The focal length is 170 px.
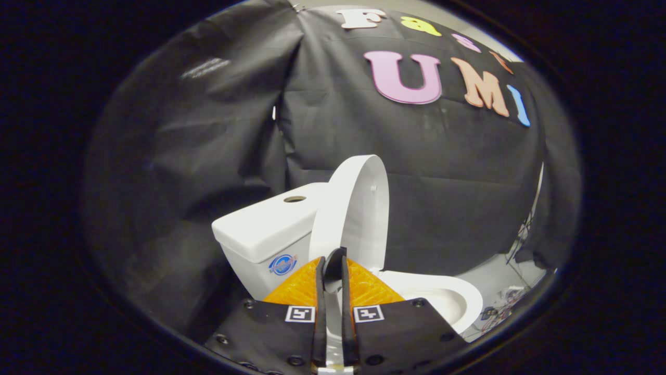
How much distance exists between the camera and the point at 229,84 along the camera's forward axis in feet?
0.924

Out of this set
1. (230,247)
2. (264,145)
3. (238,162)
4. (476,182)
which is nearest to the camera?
(230,247)

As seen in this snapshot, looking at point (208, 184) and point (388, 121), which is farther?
point (388, 121)

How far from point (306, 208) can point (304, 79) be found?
588 millimetres

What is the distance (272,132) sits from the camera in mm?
509

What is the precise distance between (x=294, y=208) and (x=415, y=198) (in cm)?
48.3

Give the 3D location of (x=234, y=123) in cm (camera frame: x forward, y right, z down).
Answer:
(34.4, -26.2, -20.8)

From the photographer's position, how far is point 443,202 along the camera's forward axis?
584mm

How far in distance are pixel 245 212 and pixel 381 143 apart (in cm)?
50.1

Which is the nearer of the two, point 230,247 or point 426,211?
point 230,247

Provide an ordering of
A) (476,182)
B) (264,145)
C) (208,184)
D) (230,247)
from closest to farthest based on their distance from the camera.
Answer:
1. (230,247)
2. (208,184)
3. (264,145)
4. (476,182)

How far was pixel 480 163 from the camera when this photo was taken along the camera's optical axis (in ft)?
1.670

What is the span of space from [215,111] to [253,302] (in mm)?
440

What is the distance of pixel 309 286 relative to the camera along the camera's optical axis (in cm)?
9.2

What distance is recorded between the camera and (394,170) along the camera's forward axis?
0.587 metres

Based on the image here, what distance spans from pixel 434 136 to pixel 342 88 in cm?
39.9

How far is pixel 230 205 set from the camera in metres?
0.357

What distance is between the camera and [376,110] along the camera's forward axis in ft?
1.758

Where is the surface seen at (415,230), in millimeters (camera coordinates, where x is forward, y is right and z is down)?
(638, 328, 173)

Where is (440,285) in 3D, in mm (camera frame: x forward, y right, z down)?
(359, 301, 304)

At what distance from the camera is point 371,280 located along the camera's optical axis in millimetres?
98

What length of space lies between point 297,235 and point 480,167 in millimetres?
738
